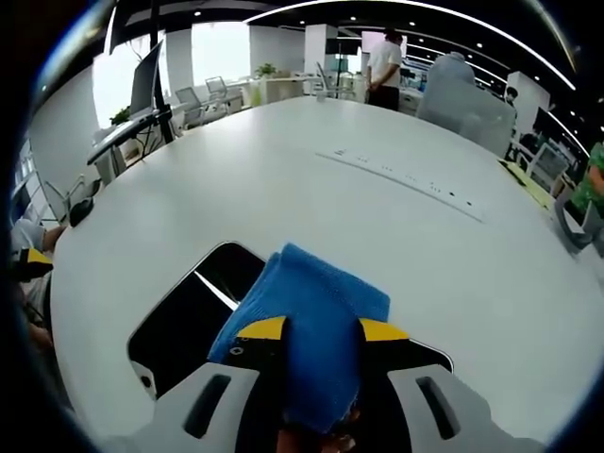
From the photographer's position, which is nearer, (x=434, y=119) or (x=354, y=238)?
(x=354, y=238)

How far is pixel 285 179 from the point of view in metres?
0.259

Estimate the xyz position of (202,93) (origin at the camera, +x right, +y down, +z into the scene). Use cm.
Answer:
(-206.6, -254.9, 257.4)

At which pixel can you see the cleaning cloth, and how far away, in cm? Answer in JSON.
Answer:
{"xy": [311, 326], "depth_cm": 10.8}

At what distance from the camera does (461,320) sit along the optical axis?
125 millimetres

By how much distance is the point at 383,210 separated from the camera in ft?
0.718

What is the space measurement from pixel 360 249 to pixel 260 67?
4.247 m

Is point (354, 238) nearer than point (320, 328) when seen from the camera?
No

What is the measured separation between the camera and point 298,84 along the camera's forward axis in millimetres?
3210

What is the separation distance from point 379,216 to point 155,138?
99.7 cm

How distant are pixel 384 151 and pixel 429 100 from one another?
2.080 feet

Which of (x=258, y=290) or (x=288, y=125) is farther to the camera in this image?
(x=288, y=125)

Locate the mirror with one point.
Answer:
(184, 316)

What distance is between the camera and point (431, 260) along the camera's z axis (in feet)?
0.559

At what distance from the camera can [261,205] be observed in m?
0.221

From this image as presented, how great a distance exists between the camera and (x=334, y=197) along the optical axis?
23.3 centimetres

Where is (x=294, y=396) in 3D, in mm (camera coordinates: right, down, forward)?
(-11, 91, 81)

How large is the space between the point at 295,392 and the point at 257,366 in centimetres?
4.3

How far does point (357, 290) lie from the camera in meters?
0.122
